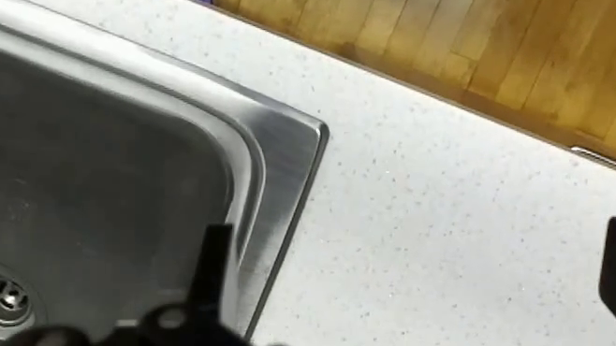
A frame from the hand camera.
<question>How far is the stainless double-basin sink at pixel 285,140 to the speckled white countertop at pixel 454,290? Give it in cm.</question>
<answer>17.3 cm</answer>
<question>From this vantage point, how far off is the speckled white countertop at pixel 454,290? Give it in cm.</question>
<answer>51.8 cm</answer>
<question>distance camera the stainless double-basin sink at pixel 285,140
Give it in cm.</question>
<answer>47.7 cm</answer>
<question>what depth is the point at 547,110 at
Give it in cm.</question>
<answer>132.9 cm</answer>
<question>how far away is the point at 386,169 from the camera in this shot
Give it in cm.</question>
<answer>49.3 cm</answer>
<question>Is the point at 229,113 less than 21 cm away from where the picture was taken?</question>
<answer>nope</answer>
